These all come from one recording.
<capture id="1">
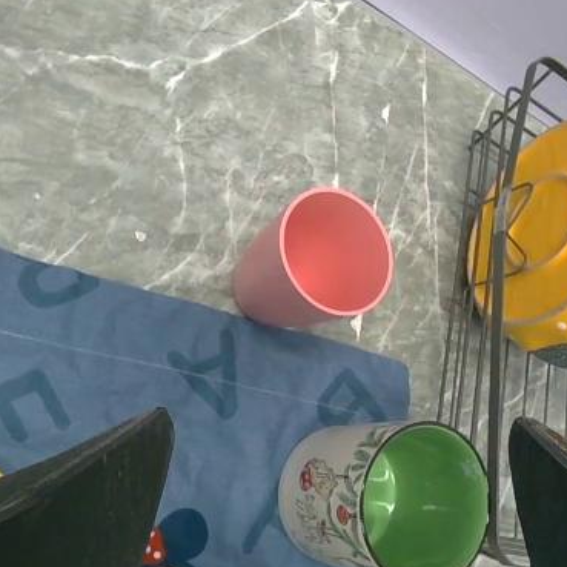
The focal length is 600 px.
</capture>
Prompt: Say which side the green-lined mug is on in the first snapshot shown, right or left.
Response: right

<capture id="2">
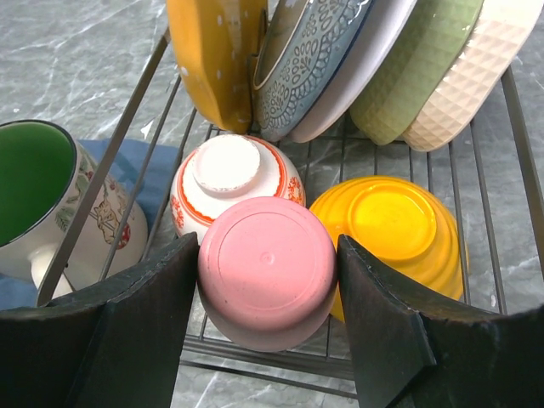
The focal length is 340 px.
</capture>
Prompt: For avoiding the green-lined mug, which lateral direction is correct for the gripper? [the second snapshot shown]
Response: right

